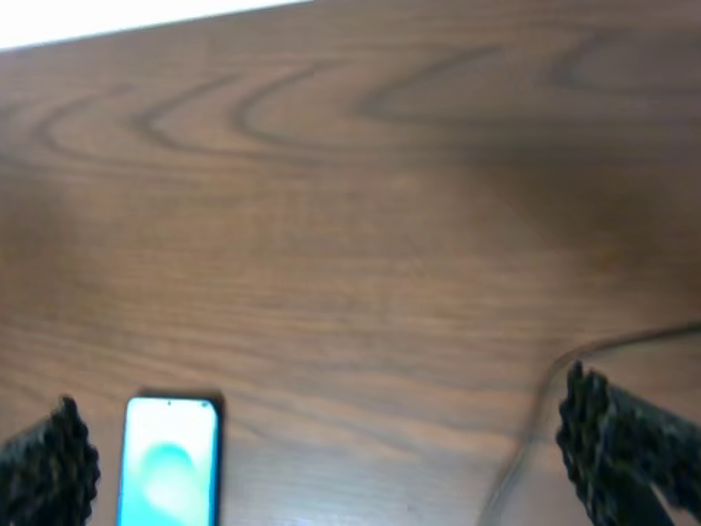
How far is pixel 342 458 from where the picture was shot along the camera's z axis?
0.31 meters

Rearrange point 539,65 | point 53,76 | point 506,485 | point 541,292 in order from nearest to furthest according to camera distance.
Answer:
1. point 506,485
2. point 541,292
3. point 539,65
4. point 53,76

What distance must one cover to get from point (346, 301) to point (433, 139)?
0.13 meters

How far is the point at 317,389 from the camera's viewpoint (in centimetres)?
32.0

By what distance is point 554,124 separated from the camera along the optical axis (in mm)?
330

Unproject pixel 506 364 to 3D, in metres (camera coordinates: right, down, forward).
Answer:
(0.095, 0.063, 0.302)

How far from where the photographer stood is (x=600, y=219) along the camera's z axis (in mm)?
311

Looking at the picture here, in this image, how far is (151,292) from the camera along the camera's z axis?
0.36m

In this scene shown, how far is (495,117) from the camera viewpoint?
33.9 cm

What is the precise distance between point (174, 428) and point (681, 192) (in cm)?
36.2

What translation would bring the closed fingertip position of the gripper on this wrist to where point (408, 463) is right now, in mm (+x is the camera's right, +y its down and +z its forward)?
(44, 91, 204)

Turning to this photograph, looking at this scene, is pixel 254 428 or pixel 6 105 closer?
pixel 254 428

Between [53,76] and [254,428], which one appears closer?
[254,428]

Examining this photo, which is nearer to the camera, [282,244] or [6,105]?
[282,244]

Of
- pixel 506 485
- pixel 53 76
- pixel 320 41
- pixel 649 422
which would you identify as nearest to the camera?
pixel 649 422

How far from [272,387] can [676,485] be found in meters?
0.28

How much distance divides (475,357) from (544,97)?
0.604ft

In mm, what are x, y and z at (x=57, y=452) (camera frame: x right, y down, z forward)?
(-51, 33, 78)

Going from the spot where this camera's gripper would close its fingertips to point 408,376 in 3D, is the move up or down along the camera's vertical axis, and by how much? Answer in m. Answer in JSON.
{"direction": "down", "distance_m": 0.039}

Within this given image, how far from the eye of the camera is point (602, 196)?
0.31 metres

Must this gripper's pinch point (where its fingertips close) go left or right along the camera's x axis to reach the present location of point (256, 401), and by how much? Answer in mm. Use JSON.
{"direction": "left", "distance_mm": 57}

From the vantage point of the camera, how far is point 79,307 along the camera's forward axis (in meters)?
0.37

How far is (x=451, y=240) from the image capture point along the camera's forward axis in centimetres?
32.6

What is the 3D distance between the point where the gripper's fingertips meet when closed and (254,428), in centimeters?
24.7

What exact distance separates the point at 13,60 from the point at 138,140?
196 millimetres

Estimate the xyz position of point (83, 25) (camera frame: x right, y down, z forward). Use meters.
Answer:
(-0.255, -0.228, 0.429)

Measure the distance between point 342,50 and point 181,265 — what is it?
0.21m
